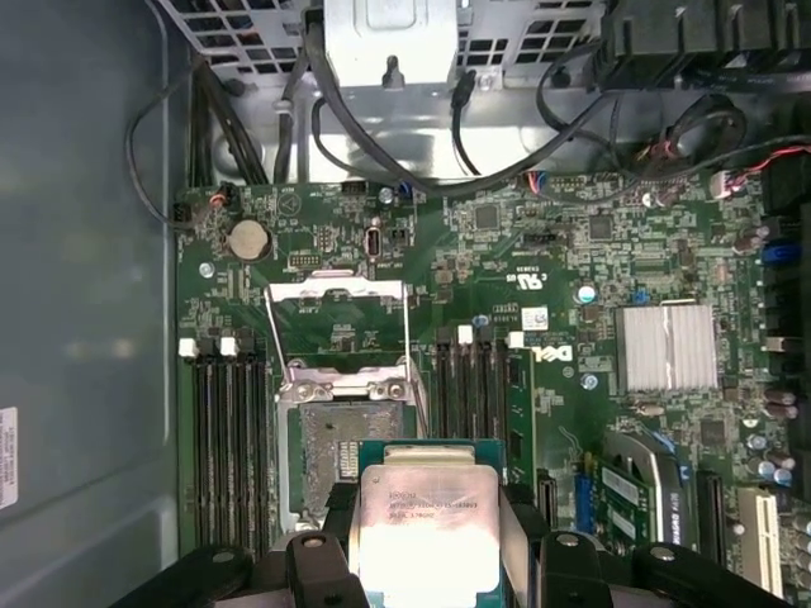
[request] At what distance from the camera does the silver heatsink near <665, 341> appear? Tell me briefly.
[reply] The depth of the silver heatsink near <665, 341> is 0.243 m.
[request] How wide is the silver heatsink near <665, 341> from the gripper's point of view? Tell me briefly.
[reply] The silver heatsink near <665, 341> is approximately 0.046 m in width.
